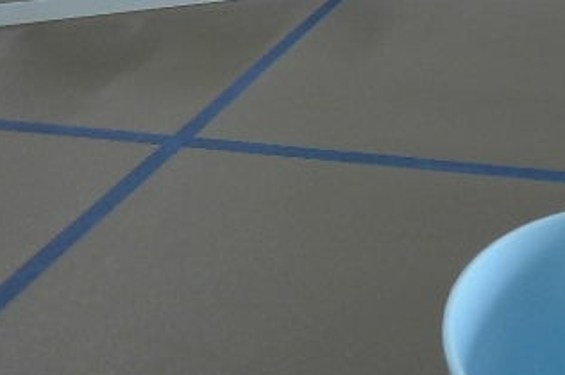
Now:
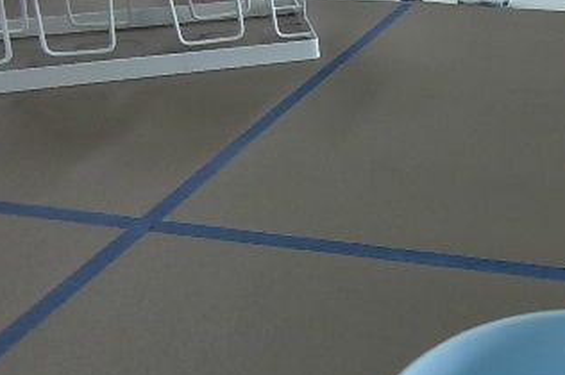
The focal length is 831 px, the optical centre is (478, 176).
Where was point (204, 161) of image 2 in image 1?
[227, 84]
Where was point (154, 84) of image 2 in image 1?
[166, 15]
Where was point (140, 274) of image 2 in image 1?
[181, 184]
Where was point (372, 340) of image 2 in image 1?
[411, 237]
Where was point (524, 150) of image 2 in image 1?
[536, 71]
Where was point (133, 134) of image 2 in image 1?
[152, 61]
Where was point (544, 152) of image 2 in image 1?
[555, 72]
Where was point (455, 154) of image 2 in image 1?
[469, 75]
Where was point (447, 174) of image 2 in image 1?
[464, 93]
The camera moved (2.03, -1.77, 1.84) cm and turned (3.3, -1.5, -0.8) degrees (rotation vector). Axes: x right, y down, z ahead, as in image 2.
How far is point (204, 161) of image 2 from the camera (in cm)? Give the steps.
Match in image 1: (227, 84)
Lens distortion: small
Corrected for the turn = (227, 84) rotated by (-3.3, 1.5, 0.8) degrees = (253, 129)
Disparity in x = 253 − 204 = 49 px
Pixels from centre = 253 − 478 = -225 px
Depth = (focal length × move right − pixels from centre × move ahead) ÷ disparity = (831 × 2.03 − (-225) × 1.84) ÷ 49 = (1686.93 − (-414)) ÷ 49 = 2100.93 ÷ 49 = 42.9 cm
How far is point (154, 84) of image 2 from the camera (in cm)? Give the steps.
Match in image 1: (166, 15)
Lens distortion: small
Corrected for the turn = (166, 15) rotated by (-3.3, 1.5, 0.8) degrees = (195, 61)
Disparity in x = 195 − 154 = 41 px
Pixels from centre = 195 − 478 = -283 px
Depth = (focal length × move right − pixels from centre × move ahead) ÷ disparity = (831 × 2.03 − (-283) × 1.84) ÷ 41 = (1686.93 − (-520.72)) ÷ 41 = 2207.65 ÷ 41 = 53.8 cm
